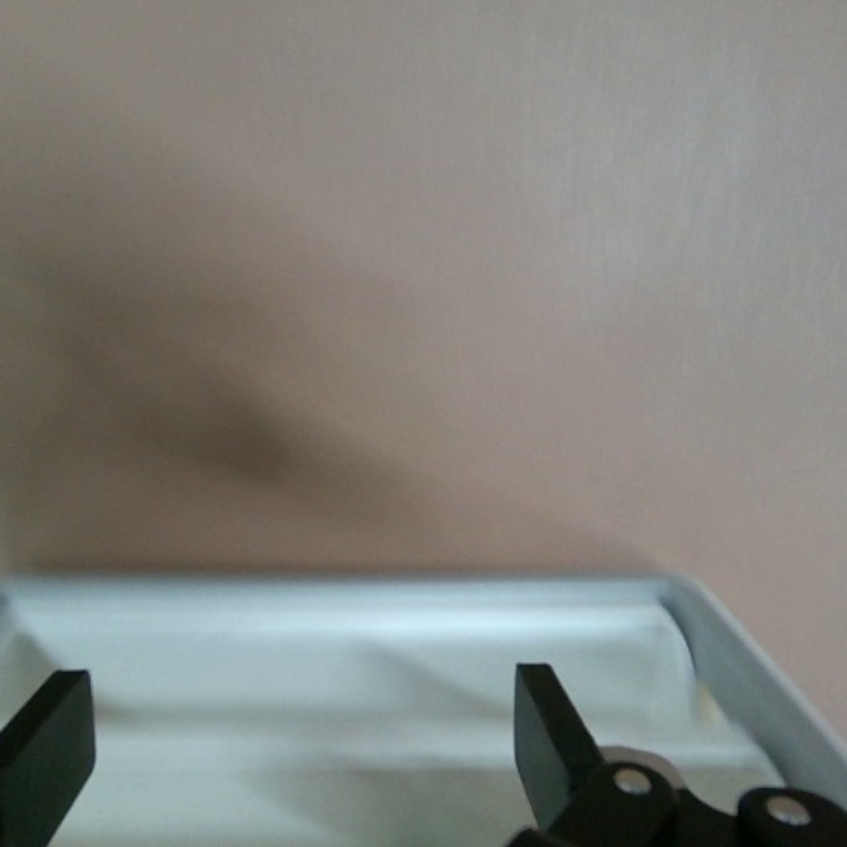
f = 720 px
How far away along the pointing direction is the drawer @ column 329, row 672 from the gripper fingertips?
~10.2 cm
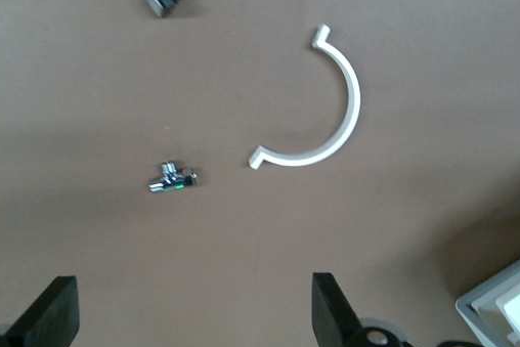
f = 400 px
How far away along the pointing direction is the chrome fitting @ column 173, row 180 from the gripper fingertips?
~33.8 cm
